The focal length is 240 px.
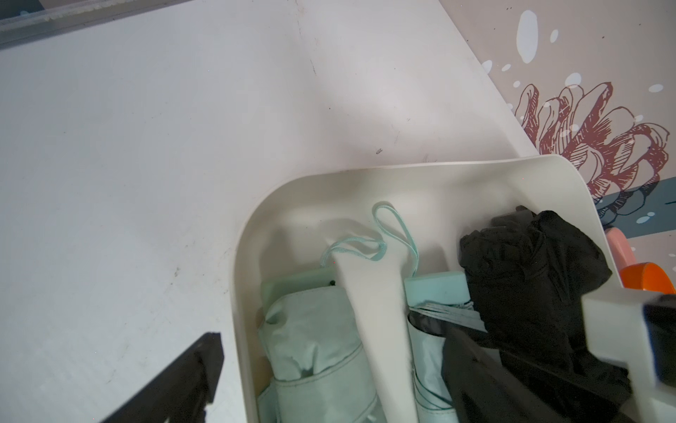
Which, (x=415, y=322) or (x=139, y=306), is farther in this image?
(x=415, y=322)

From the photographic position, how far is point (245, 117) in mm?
206

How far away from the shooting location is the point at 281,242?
19.1 centimetres

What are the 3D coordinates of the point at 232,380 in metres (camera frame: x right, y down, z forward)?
(-0.068, 0.110, 0.160)

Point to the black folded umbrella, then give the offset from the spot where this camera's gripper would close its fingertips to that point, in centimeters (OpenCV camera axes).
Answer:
(530,264), offset (18.1, -0.1, 12.2)

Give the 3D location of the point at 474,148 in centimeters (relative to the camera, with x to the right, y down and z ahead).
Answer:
(19.3, -7.4, 32.4)

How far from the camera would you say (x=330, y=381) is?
133mm

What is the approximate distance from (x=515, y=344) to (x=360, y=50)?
32.5cm

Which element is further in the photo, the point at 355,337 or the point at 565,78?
the point at 565,78

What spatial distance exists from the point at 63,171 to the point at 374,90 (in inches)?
10.74

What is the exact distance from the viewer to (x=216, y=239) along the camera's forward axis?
176 millimetres

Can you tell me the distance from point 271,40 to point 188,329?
0.806 feet

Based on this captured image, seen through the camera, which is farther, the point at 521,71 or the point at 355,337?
the point at 521,71

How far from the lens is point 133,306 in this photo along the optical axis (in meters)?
0.15

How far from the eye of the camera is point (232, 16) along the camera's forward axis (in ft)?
0.73

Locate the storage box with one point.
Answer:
(248, 234)

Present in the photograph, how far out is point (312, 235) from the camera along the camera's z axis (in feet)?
0.66

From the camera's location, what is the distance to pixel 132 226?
0.518 feet

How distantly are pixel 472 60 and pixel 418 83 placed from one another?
0.14 metres
